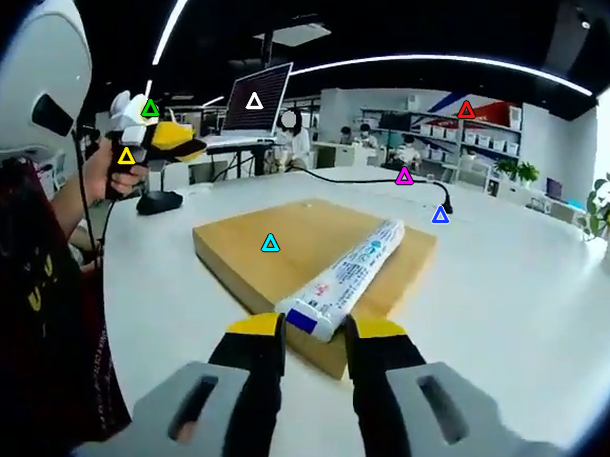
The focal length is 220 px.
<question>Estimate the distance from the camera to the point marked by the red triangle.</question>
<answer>It's 136.7 in away.</answer>
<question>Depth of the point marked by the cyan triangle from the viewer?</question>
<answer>It's 9.0 in away.</answer>
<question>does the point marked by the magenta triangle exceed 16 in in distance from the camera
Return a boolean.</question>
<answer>True</answer>
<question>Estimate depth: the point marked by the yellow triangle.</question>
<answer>It's 8.3 in away.</answer>
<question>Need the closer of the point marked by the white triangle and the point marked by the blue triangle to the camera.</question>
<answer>Going with the point marked by the blue triangle.</answer>
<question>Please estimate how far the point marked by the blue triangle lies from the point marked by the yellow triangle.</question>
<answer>I get 24.0 in.</answer>
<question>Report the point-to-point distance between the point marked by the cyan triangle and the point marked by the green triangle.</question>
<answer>My estimate is 10.7 in.</answer>
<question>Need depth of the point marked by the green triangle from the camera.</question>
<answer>I'd say 9.2 in.</answer>
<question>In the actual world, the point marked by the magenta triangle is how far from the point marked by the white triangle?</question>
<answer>My estimate is 29.7 in.</answer>
